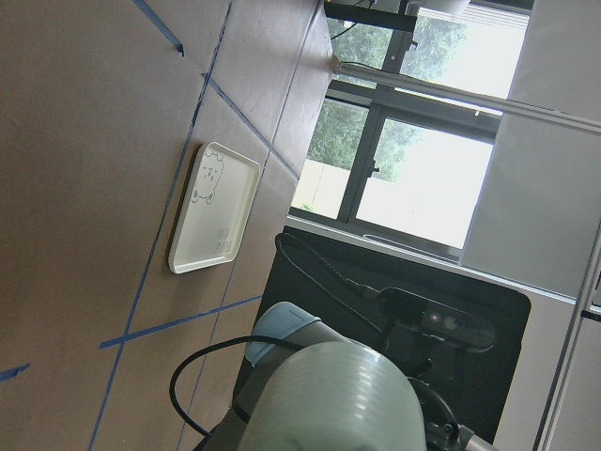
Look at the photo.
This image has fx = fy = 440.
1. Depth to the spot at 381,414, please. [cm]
22.6
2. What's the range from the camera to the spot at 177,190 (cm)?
65.1
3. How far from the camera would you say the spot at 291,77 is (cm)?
103.6
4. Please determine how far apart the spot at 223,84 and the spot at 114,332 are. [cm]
40.5
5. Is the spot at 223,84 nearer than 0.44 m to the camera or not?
No.
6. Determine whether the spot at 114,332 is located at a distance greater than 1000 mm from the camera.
No.
